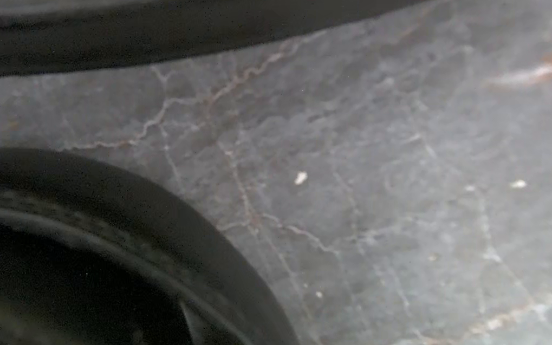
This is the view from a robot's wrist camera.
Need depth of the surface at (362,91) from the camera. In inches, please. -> Maybe 3.1 in.
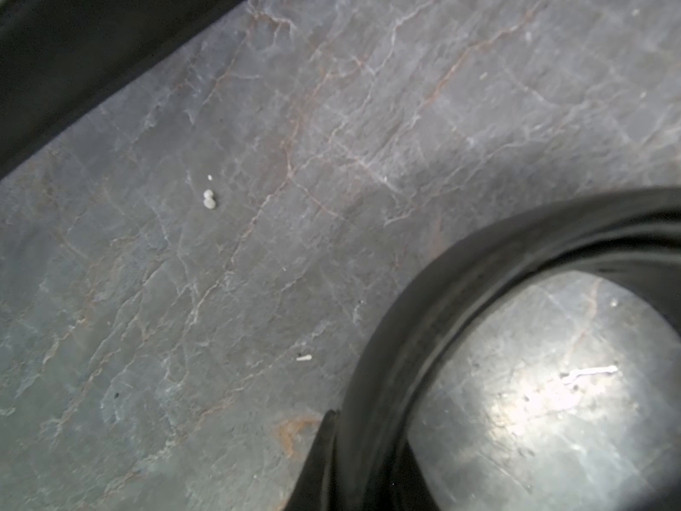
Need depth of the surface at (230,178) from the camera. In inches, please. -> Maybe 4.2 in.
